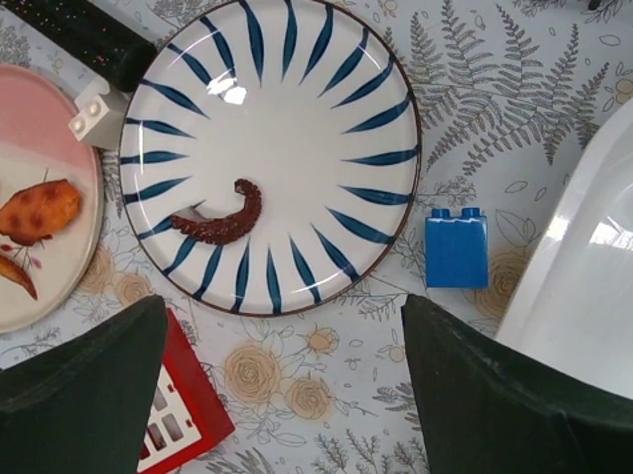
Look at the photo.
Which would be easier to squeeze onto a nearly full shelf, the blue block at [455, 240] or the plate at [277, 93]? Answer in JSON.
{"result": "the blue block"}
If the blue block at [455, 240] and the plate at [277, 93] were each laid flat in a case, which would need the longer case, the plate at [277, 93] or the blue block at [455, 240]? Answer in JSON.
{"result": "the plate"}
